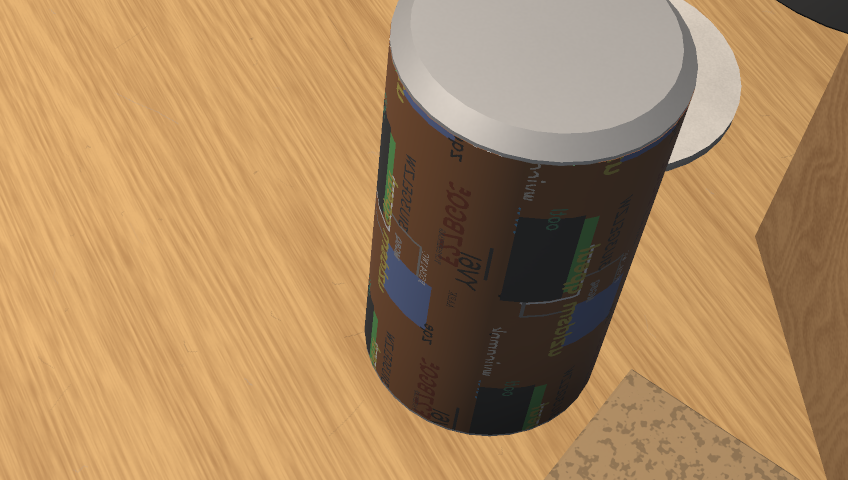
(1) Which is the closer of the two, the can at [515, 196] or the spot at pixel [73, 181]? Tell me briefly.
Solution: The nearer one is the can at [515, 196].
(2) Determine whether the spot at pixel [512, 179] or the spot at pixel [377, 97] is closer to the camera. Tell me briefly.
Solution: The spot at pixel [512, 179], I think.
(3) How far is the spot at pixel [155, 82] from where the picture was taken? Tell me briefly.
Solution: It's about 16.5 inches away.
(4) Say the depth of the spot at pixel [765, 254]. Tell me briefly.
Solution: About 15.4 inches.
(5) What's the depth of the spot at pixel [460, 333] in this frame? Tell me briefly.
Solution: 12.2 inches from the camera.
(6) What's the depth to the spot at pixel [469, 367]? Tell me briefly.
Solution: Close to 12.6 inches.
